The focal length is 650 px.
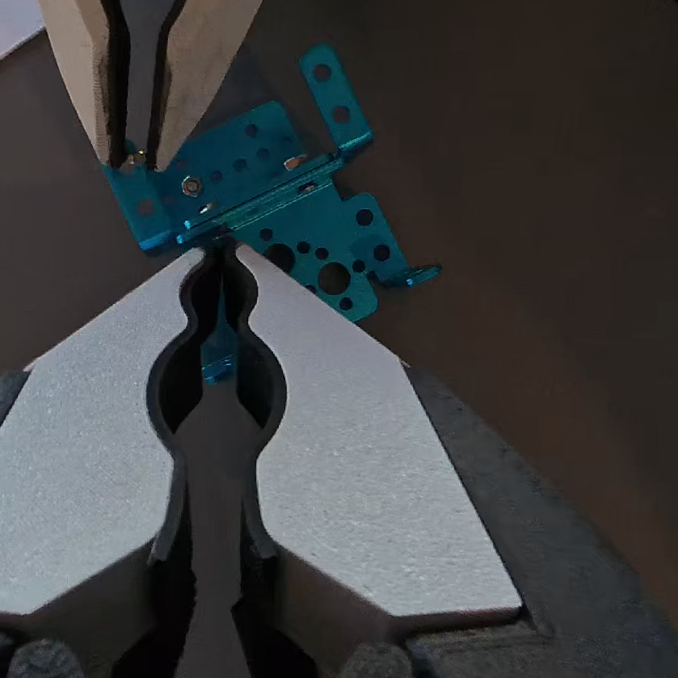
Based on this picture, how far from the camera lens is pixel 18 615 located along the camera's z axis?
61 mm

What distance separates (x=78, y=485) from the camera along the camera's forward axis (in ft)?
0.24

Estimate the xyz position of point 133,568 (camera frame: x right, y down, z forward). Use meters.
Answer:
(-0.022, 0.024, 0.068)

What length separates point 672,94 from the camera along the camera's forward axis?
0.18m

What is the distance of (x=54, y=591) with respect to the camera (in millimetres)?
63

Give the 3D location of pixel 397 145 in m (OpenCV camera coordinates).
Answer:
(0.014, -0.053, 0.180)

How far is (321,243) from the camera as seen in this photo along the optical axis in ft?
0.52

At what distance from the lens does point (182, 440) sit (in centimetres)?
16.4

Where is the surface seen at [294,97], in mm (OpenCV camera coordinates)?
(-14, -69, 182)

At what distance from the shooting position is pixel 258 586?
0.248ft

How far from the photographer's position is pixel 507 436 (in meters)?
0.17

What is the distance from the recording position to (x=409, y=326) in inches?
6.73
